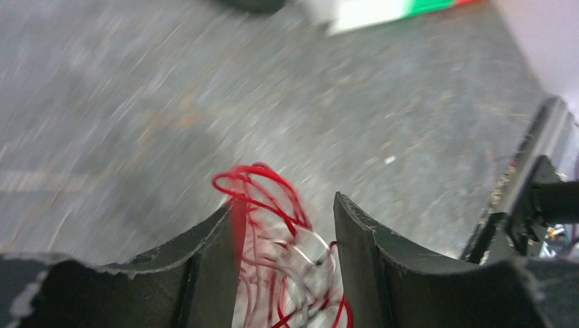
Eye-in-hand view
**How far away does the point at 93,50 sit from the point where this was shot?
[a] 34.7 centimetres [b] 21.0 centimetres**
[b]

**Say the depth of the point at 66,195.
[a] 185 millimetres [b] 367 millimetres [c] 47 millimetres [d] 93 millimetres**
[a]

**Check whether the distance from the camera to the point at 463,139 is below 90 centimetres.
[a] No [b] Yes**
[b]

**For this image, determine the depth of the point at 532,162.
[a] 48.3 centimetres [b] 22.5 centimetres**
[a]

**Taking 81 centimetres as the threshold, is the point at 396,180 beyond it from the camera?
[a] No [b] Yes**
[a]

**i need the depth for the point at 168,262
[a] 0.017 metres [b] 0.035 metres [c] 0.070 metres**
[c]

